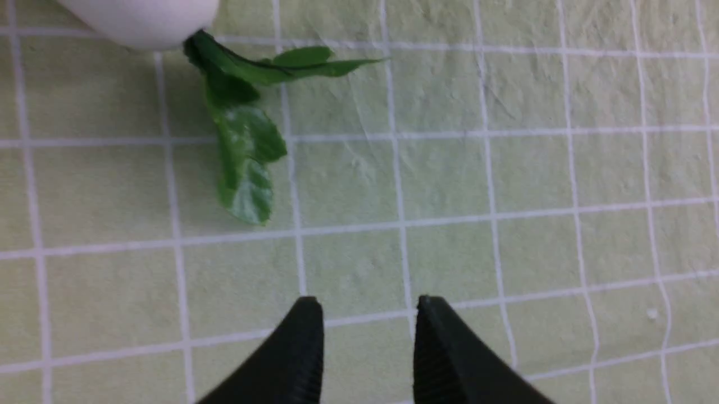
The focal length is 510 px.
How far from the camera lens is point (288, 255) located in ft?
0.69

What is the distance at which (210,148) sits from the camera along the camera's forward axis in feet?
0.66

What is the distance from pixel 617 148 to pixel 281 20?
0.18 m

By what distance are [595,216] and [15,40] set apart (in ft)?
0.86

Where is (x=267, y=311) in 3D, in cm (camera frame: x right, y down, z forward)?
(-3.8, 4.2, 20.7)

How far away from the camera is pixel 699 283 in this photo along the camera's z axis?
0.911 feet

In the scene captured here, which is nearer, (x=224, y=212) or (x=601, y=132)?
(x=224, y=212)

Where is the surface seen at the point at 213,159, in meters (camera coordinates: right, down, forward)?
(-0.059, -0.020, 0.202)

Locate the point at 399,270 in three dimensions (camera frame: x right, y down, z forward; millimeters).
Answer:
(17, 28, 225)

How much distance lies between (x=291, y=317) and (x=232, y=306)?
0.355 feet

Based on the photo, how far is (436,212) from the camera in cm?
23.1

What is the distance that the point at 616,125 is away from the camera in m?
0.26

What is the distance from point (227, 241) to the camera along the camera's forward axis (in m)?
0.20

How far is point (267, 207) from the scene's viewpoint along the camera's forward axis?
204mm

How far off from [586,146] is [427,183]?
0.296ft

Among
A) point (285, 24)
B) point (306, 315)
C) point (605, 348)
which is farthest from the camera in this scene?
point (605, 348)

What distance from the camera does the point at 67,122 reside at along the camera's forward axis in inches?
7.33

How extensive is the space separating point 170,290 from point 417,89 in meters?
0.14

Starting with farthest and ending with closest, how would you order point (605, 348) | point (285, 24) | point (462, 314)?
point (605, 348) > point (462, 314) > point (285, 24)

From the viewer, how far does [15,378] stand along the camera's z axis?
0.18m

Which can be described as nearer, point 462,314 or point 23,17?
point 23,17

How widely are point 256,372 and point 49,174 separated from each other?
145 mm

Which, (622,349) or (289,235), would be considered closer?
(289,235)
